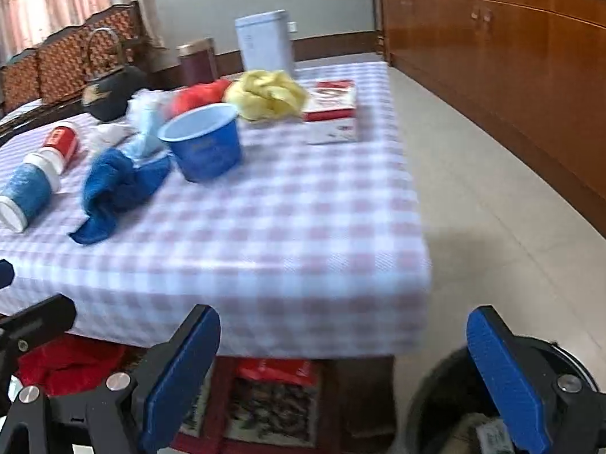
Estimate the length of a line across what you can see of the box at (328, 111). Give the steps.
Physical span ≈ 5.1 cm
Edges: (303, 111), (356, 111)
Apparent span = 356 - 303 = 53 px
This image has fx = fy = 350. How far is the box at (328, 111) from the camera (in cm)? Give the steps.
Distance from the camera = focal length × physical span / apparent span = 350 × 5.1 / 53 = 33.7 cm
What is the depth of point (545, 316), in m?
0.65
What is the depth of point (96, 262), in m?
0.23
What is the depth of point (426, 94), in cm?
176.2
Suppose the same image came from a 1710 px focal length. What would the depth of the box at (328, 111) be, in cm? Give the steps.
Distance from the camera = focal length × physical span / apparent span = 1710 × 5.1 / 53 = 164.5 cm
